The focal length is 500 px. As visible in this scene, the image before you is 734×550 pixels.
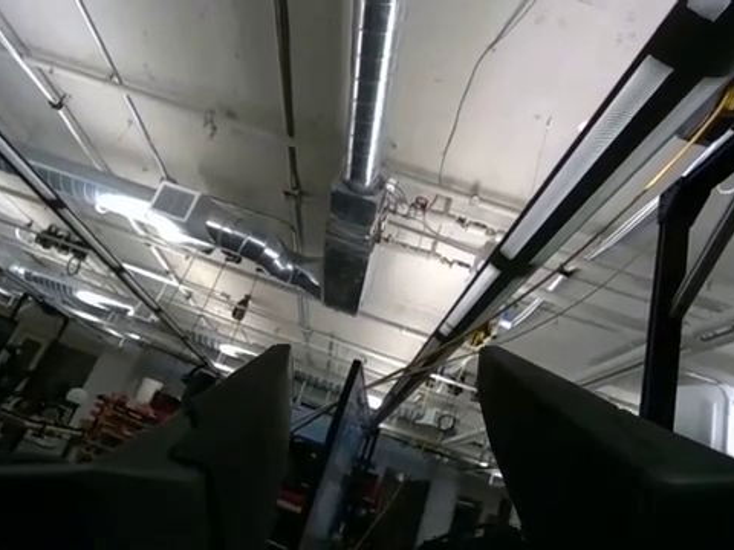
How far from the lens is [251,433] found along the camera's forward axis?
0.069m

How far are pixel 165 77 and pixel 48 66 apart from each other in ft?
2.065

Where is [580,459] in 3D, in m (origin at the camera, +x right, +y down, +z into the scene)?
(0.029, 0.025, 0.069)

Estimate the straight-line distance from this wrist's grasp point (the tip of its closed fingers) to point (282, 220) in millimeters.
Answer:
2751

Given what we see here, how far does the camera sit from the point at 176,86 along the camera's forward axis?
211.9 centimetres

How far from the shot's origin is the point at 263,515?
0.077 m

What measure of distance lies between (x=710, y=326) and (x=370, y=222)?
164.5 centimetres

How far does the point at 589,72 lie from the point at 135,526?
1832 millimetres

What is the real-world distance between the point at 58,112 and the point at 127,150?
1.206 ft

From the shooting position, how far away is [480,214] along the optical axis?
7.594 ft

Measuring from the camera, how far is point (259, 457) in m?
0.074

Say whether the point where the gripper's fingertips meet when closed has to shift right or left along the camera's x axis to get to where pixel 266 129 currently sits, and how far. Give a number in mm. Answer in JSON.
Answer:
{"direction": "left", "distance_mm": 454}

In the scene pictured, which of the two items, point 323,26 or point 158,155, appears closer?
point 323,26

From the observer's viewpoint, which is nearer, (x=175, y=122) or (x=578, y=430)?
(x=578, y=430)

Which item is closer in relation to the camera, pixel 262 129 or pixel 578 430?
pixel 578 430

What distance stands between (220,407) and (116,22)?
7.547ft

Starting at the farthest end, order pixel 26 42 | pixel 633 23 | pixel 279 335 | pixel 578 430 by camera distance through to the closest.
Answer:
1. pixel 279 335
2. pixel 26 42
3. pixel 633 23
4. pixel 578 430

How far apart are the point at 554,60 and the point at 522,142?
363 mm

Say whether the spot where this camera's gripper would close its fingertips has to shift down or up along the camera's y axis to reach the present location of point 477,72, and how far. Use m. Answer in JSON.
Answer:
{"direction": "up", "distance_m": 0.707}

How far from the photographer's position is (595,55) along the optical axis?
1.538 meters

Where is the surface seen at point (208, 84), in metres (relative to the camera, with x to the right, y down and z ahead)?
(-0.671, -0.804, 2.060)

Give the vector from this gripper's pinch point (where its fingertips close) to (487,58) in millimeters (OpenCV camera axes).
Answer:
(387, -731, 1539)

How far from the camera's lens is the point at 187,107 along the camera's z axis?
2.212m

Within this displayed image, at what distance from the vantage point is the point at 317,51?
178.5 centimetres

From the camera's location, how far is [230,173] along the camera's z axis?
8.372ft

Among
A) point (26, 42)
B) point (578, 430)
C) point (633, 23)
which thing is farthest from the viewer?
point (26, 42)

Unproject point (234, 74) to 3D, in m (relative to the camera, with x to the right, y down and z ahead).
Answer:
(-0.535, -0.810, 1.972)
